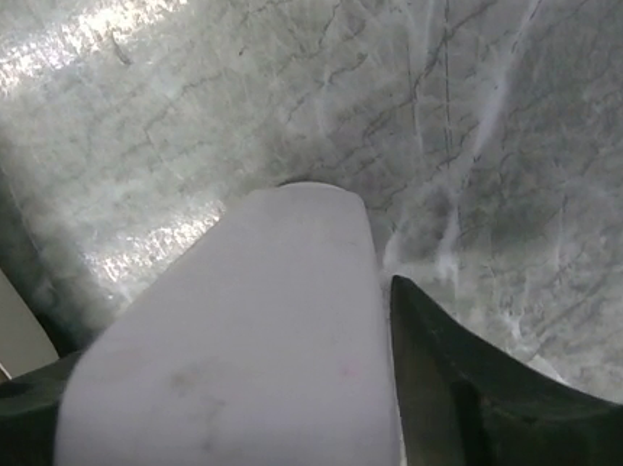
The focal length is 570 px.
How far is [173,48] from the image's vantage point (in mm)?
138

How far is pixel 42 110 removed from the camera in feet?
0.485

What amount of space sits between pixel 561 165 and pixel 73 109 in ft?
0.419

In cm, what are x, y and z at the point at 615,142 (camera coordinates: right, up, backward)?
(7.8, 2.3, -14.3)

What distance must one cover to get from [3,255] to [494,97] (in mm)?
146

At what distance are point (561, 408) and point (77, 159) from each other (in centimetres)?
13.4

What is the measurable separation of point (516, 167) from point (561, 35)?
0.034 m

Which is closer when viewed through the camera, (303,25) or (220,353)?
(220,353)

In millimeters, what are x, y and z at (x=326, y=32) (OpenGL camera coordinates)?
(4, 48, -134)

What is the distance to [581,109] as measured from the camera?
0.139 m

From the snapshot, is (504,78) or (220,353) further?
(504,78)

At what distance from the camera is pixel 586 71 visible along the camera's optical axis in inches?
5.30

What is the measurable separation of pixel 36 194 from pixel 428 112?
0.109m

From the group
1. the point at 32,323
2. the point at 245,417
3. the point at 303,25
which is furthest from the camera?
the point at 32,323

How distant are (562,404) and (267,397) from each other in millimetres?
35

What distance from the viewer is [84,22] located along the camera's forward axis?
13.7 centimetres

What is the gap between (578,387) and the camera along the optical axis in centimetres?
18.1

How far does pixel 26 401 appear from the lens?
69mm

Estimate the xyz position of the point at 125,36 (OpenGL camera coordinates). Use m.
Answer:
(-0.045, 0.048, -0.138)

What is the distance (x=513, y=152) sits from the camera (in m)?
0.146

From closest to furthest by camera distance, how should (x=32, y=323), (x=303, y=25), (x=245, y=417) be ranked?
(x=245, y=417) < (x=303, y=25) < (x=32, y=323)

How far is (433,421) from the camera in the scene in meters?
0.089
